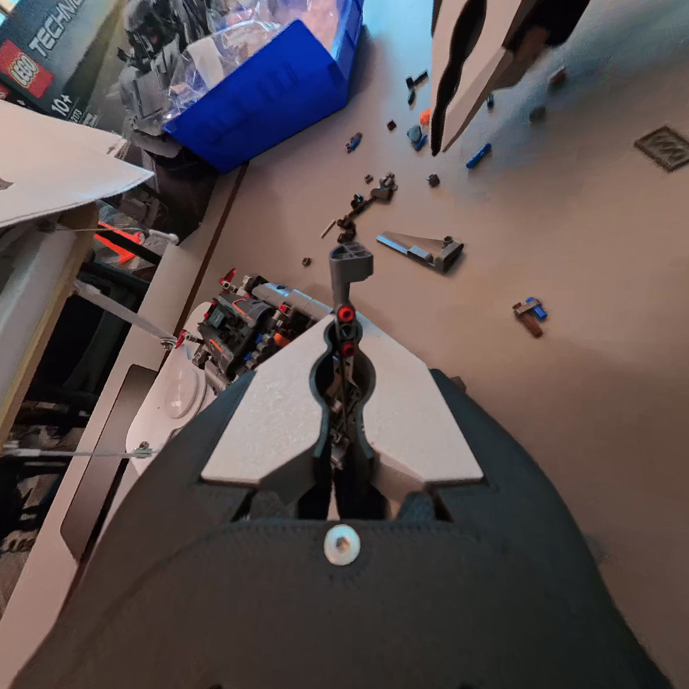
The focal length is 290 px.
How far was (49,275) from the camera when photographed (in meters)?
0.229

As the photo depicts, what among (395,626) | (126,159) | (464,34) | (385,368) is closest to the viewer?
(395,626)

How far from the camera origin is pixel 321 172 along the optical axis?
369 mm

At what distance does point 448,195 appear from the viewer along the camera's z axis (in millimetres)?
256

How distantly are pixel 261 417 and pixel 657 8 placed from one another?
0.392 meters

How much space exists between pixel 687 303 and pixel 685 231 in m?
0.044

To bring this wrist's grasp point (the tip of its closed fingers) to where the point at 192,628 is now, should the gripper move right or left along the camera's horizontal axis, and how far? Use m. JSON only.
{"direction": "left", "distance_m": 0.021}

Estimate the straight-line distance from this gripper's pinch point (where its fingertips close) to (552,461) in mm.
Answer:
141

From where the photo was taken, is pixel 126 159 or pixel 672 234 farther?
pixel 126 159

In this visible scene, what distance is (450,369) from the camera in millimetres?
206

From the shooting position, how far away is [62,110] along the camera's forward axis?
355 mm

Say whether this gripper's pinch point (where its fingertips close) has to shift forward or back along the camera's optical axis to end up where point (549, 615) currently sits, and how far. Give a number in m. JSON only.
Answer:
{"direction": "back", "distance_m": 0.110}

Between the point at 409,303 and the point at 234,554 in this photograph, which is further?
the point at 409,303

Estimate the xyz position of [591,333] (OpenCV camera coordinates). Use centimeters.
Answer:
(14.6, -0.6, 17.0)

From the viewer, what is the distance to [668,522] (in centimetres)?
13.3

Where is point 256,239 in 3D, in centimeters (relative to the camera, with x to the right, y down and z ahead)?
(-12.1, -14.5, 39.7)

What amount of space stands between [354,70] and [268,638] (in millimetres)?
563

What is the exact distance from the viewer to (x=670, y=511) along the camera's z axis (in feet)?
0.439

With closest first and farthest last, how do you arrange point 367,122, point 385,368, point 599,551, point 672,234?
point 385,368 < point 599,551 < point 672,234 < point 367,122

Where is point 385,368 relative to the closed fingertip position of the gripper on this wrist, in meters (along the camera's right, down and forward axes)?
(0.013, 0.023, -0.056)

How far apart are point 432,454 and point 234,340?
8.32 inches

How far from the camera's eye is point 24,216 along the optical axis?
0.660ft

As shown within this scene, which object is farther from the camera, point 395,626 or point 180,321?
point 180,321

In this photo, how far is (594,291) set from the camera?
177mm

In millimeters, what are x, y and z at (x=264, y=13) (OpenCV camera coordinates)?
(-110, -455, 398)

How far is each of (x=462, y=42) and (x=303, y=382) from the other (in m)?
0.261

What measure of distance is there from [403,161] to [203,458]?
0.330m
